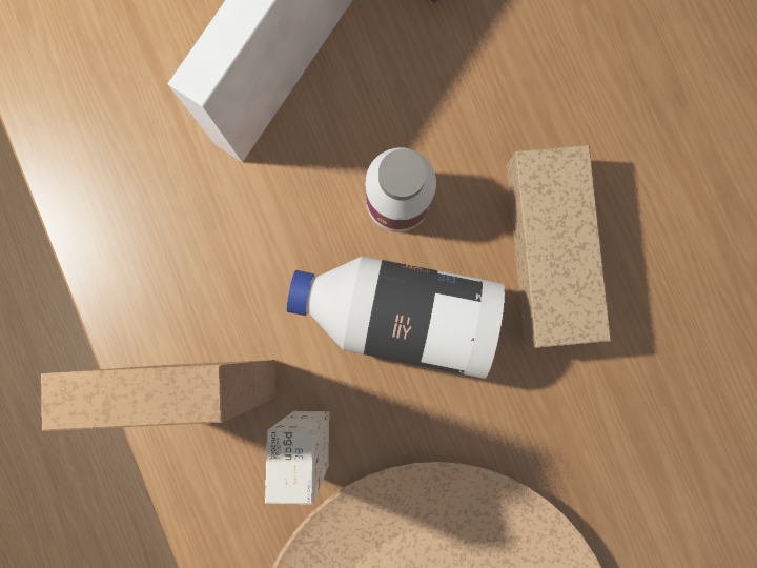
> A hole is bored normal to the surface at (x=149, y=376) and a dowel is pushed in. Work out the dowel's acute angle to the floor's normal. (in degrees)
0
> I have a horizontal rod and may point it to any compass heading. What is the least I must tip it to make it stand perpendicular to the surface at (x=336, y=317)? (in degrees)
46
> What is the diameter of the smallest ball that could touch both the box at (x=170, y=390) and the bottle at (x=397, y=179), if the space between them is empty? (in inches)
4.9
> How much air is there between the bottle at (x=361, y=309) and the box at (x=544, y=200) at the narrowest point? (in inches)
0.7
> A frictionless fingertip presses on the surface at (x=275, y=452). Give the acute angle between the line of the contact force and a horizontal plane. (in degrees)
90
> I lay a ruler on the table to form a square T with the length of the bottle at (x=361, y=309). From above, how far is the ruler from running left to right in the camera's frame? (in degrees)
81
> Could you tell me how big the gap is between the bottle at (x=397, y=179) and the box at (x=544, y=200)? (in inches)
2.3
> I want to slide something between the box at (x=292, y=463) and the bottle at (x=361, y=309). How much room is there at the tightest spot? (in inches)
1.8
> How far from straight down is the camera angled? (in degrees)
5
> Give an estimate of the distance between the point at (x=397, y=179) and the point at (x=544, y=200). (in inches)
4.5
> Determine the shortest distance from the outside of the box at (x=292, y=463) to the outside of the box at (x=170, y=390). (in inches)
0.6
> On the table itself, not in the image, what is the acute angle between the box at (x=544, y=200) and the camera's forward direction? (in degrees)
7
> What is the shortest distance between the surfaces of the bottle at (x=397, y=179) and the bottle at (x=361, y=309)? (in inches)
1.0
